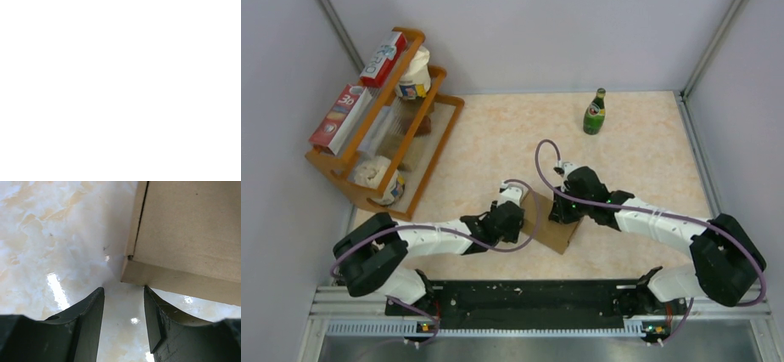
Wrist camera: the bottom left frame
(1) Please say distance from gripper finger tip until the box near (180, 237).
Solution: Close to 77 millimeters.
